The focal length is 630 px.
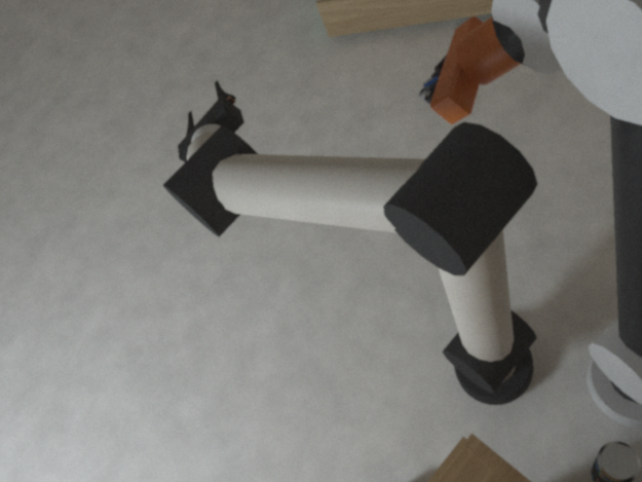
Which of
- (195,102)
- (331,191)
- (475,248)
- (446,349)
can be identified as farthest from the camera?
(195,102)

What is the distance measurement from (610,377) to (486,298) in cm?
29.9

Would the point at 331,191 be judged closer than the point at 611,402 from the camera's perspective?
Yes

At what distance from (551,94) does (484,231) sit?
848 mm

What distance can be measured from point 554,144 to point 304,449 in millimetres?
742

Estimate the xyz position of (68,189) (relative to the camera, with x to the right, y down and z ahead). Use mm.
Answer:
(-618, -126, 1561)

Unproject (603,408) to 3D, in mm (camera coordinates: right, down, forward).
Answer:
(433, 257, 955)

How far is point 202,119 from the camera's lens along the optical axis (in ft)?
3.01

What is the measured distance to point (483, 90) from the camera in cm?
132.6

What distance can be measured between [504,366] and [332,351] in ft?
1.15

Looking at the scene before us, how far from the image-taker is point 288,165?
0.69 m

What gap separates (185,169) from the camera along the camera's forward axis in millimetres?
783

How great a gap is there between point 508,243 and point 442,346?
231 mm

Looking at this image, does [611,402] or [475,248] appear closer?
[475,248]

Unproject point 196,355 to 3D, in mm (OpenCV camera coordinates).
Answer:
(-243, 223, 1240)

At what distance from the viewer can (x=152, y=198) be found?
1464 mm

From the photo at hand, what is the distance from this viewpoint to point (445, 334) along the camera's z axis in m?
1.11

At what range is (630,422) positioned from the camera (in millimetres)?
932

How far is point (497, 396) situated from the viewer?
3.281 ft

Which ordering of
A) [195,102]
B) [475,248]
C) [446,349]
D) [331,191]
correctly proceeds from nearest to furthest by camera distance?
[475,248]
[331,191]
[446,349]
[195,102]

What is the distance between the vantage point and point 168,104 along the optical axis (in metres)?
1.59

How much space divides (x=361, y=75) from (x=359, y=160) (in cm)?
86.3
